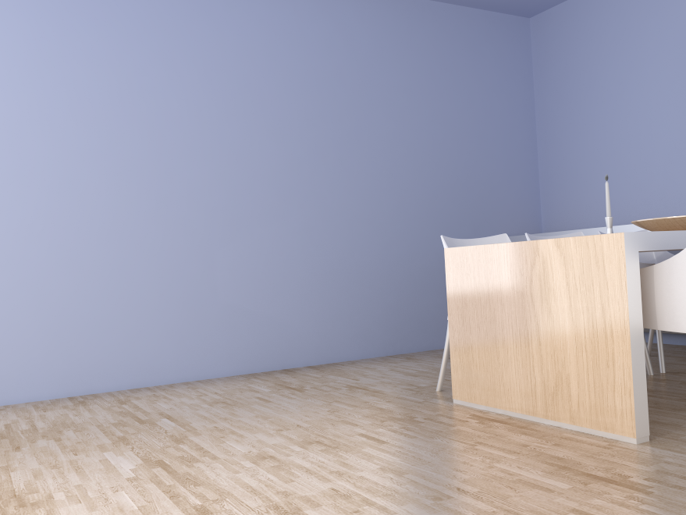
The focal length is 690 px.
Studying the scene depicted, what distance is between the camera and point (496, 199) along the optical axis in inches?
221

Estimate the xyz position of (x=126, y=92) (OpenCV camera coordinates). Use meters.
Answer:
(-1.32, -1.00, 4.22)

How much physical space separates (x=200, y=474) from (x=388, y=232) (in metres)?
3.07

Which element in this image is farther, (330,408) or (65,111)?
(65,111)

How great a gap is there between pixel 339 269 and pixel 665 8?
2885 millimetres

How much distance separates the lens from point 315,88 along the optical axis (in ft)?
15.9

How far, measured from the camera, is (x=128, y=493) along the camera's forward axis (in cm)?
211

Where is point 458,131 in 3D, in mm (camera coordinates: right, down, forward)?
(911, -993, 5445)

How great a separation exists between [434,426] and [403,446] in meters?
0.32

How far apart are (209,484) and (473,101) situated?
4170 millimetres

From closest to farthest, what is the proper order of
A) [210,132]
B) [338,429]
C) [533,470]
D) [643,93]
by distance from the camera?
[533,470], [338,429], [210,132], [643,93]

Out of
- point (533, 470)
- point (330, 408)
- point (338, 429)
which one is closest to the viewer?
point (533, 470)

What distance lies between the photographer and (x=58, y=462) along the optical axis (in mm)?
2532

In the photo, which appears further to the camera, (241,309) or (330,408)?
(241,309)

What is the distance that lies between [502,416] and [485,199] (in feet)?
9.68

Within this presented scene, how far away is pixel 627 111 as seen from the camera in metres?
5.04

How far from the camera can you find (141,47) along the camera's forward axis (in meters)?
4.28

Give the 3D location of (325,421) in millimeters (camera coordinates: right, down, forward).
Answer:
(-76, 701, 2954)

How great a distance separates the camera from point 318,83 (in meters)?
4.86

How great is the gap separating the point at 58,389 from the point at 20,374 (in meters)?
0.22

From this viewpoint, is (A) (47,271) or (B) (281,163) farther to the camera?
(B) (281,163)

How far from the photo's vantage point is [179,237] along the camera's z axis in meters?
4.34

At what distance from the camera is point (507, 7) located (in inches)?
220
